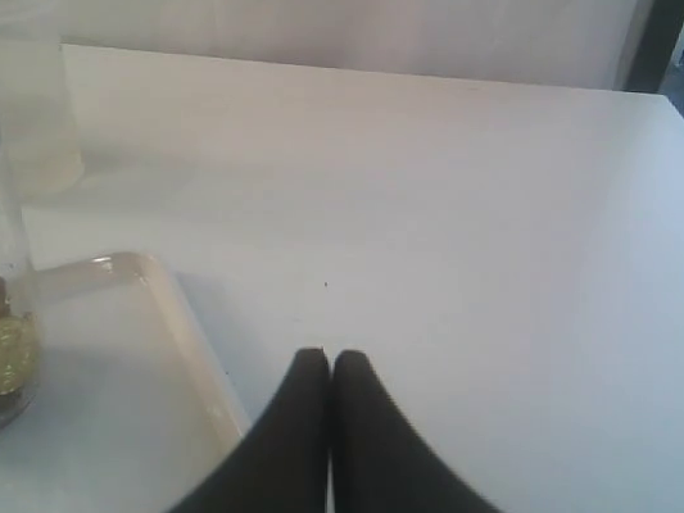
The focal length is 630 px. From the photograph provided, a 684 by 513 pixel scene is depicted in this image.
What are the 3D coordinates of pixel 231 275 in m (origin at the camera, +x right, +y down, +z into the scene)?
(-0.071, 0.012, 0.403)

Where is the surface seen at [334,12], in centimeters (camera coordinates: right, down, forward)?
(-0.9, -27.4, 70.6)

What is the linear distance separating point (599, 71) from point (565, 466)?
568 millimetres

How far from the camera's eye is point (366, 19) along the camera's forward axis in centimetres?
71.0

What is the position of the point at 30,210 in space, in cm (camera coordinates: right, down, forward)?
(-22.3, -3.3, 44.9)

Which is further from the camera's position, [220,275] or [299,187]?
[299,187]

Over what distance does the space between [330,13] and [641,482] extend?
0.577 m

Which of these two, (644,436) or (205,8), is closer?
(644,436)

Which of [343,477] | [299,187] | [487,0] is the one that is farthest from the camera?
[487,0]

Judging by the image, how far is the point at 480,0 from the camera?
690 mm

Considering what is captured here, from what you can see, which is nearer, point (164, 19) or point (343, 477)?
point (343, 477)

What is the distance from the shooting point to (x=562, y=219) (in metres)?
0.481

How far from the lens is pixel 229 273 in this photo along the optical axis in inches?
15.89

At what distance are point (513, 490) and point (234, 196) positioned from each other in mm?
292

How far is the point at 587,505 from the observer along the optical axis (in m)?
0.285

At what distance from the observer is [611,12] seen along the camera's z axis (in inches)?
27.24

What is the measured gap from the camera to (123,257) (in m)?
0.401

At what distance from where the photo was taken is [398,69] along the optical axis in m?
0.747

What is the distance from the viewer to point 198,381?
32.8 centimetres

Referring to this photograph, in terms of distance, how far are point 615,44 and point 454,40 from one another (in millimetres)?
176

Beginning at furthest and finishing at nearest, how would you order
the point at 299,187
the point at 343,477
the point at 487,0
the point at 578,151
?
the point at 487,0 → the point at 578,151 → the point at 299,187 → the point at 343,477

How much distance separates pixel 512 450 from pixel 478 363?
0.057 m

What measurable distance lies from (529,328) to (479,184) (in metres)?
0.175
